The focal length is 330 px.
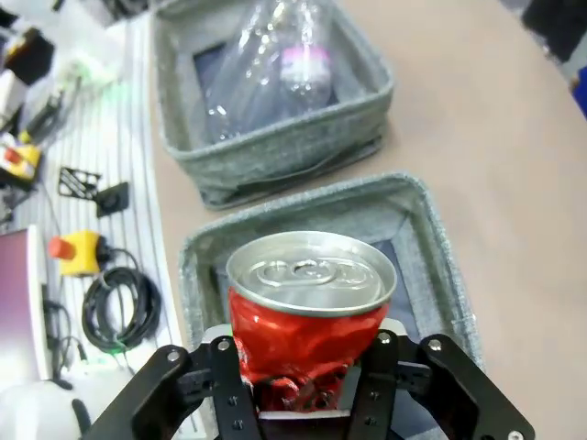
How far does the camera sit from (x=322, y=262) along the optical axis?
0.117 meters

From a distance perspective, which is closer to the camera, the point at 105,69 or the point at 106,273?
the point at 106,273

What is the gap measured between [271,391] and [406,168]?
0.309 meters

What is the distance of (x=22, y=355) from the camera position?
0.458 meters

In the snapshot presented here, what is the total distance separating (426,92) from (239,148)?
9.98 inches

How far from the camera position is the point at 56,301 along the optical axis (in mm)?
542

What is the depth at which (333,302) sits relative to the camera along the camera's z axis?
0.097 metres

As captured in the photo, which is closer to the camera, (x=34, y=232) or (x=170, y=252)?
(x=170, y=252)

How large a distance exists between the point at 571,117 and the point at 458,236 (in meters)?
0.264

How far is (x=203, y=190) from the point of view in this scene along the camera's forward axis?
35.5 centimetres

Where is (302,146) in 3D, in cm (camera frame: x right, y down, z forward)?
(0.7, -7.3, 29.8)

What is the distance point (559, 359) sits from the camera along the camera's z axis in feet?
0.862

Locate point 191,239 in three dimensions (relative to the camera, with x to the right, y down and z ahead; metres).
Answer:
(-0.091, 0.011, 0.285)

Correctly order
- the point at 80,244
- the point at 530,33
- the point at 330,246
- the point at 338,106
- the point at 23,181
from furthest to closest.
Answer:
the point at 23,181 > the point at 80,244 > the point at 530,33 > the point at 338,106 > the point at 330,246

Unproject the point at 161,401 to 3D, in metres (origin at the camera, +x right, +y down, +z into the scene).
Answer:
(-0.041, 0.054, 0.088)

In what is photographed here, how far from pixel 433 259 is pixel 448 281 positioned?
4.4 centimetres

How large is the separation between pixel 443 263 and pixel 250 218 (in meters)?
0.167

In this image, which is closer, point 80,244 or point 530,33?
point 530,33

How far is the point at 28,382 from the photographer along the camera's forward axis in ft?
1.450

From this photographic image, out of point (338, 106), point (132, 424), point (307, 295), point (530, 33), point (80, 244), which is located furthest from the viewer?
point (80, 244)

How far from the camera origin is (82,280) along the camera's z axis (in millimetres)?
541

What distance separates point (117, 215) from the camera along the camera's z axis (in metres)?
0.568

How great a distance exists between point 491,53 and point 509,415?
1.582 ft
